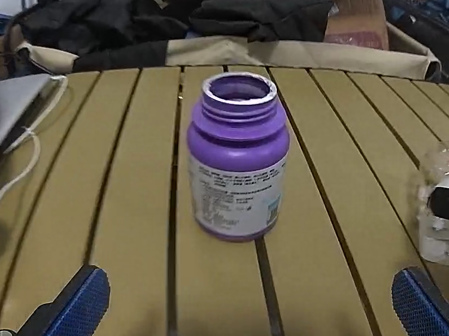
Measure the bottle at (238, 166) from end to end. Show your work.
Real size ≈ 10.6 cm
Opposite edges: (238, 72), (238, 240)
Apparent size = 240 - 72 = 168 px
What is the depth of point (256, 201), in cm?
19.9
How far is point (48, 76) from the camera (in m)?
0.35
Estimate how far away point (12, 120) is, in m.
0.28
